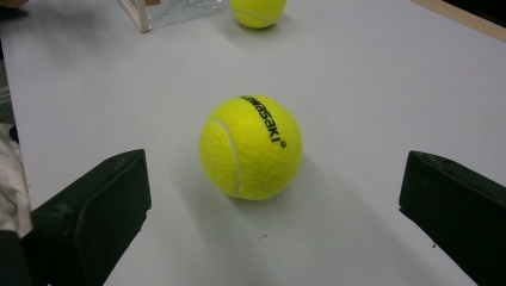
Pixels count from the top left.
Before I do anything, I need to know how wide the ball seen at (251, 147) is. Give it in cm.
6

